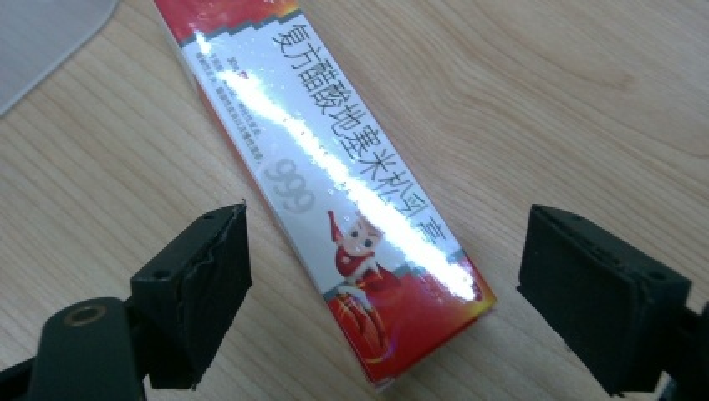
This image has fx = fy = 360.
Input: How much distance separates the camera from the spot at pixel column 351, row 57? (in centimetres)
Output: 14.1
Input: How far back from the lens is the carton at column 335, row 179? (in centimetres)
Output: 10.4
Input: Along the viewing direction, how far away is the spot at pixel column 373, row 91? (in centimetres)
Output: 13.8
